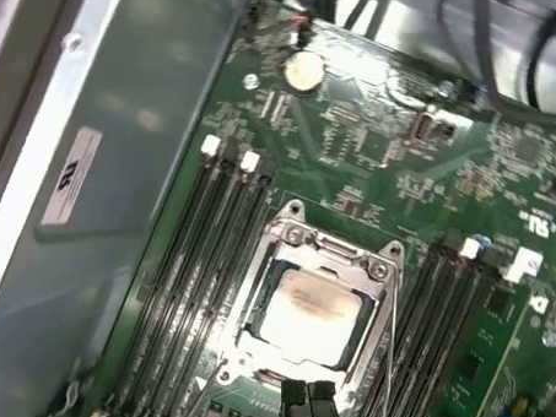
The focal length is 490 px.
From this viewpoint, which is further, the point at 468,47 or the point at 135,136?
the point at 468,47

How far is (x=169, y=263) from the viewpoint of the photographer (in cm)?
25.0

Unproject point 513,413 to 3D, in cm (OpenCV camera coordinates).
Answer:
(12.0, 10.4, 24.3)

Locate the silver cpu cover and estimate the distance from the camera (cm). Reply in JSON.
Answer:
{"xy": [378, 282], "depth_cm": 24.4}

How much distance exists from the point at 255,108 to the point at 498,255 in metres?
0.147

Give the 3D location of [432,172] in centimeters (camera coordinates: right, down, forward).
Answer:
(8.0, -1.9, 25.2)

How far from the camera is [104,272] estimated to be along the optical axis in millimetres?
211

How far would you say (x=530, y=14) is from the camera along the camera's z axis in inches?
10.44

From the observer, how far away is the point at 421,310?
248 mm

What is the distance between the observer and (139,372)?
0.249m

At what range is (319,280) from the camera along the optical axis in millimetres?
243

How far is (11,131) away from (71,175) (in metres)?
0.040

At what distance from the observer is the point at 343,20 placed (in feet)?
0.881

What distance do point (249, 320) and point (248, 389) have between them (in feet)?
0.118

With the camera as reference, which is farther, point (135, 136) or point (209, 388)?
point (209, 388)

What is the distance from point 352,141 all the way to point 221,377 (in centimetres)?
14.0

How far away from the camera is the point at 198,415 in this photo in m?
0.250
